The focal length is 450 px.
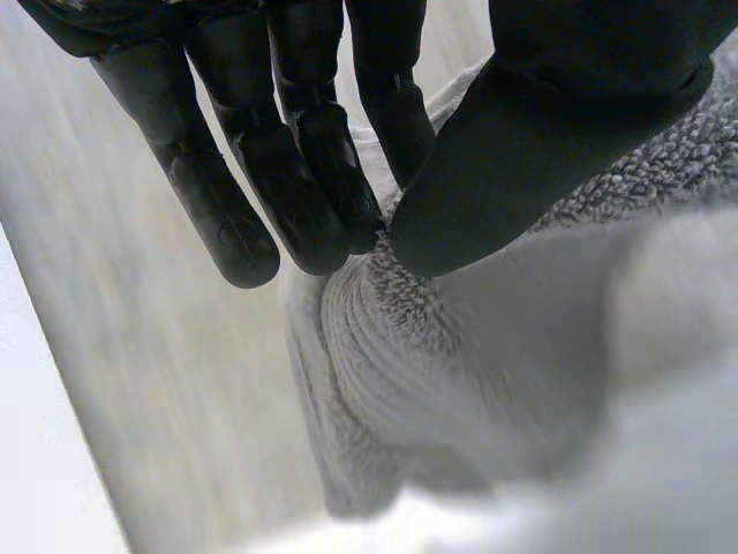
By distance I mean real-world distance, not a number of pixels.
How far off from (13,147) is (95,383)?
0.293 metres

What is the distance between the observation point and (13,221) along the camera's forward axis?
0.525m

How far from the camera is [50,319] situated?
0.527 meters

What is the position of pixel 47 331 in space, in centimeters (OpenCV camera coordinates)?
(-37.9, 6.0, 52.7)

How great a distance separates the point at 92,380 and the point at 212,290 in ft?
0.577

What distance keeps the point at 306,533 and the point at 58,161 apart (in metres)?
0.534

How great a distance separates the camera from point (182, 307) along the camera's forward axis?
53.7cm

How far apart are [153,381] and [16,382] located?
0.131 metres

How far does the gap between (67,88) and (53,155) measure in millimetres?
80

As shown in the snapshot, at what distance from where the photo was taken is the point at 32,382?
48.5 centimetres

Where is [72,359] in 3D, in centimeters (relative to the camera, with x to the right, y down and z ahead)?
(-35.1, 9.3, 52.9)

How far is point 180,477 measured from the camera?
21.13 inches

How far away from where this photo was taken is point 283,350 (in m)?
0.544

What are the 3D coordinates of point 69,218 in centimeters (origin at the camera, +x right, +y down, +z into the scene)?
(-35.4, -7.3, 52.8)

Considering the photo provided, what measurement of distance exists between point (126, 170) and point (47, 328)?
0.208 m

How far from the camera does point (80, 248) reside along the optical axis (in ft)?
1.736

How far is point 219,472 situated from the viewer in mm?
540

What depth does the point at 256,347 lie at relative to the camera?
0.543m
